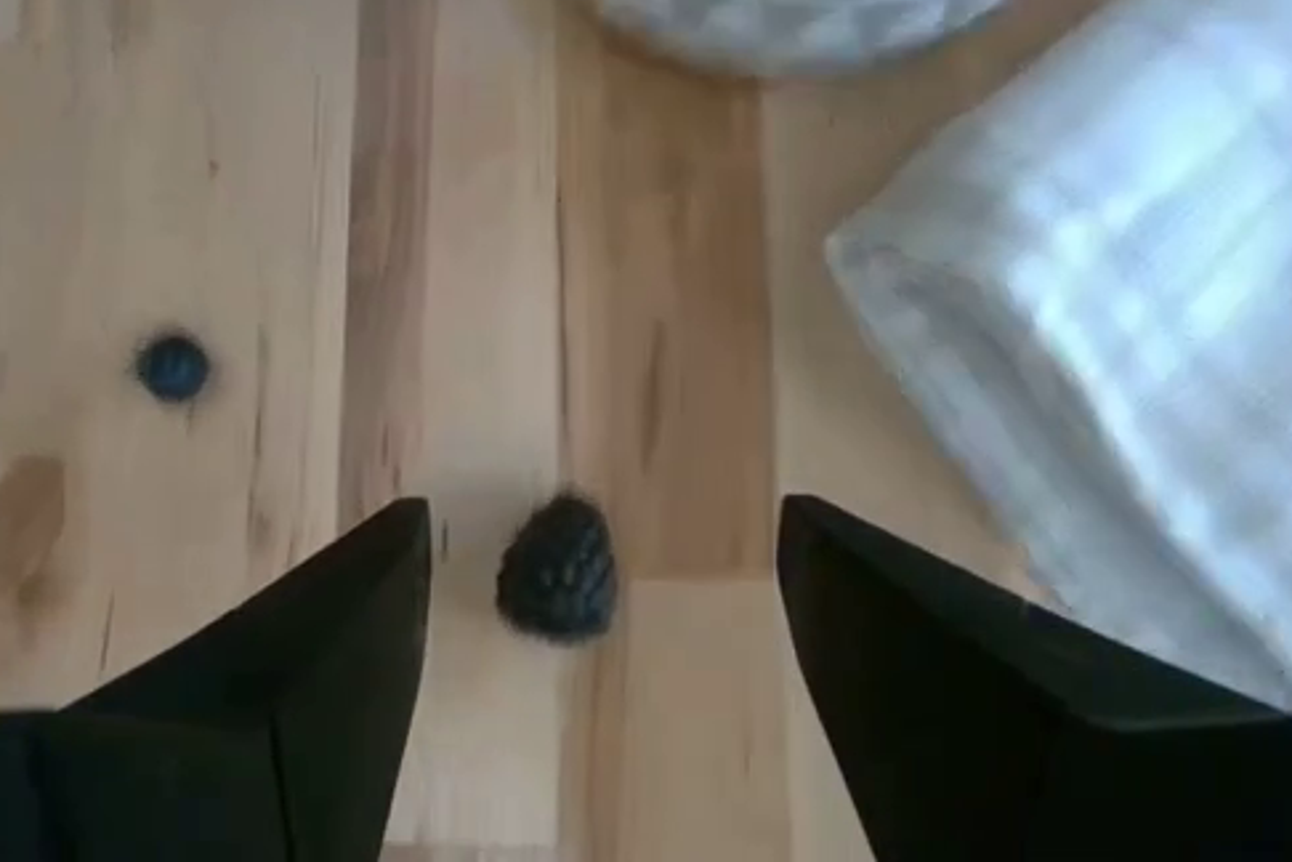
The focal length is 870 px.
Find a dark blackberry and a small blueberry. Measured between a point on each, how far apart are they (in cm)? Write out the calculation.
Dark blackberry: at (559, 568), depth ≈ 15.4 cm
Small blueberry: at (168, 368), depth ≈ 17.2 cm
Difference across the image ≈ 8.5 cm
Depth difference = 17.2 - 15.4 = 1.8 cm
Straight-line distance = √(difference across the image² + depth difference²) = √(8.5² + 1.8²) = 8.7 cm
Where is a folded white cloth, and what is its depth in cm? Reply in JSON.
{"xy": [1157, 328], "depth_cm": 14.9}
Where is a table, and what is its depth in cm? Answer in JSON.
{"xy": [147, 144], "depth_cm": 18.9}
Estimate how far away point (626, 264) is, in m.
0.181
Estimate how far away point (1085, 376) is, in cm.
14.6
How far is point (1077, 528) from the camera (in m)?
0.161
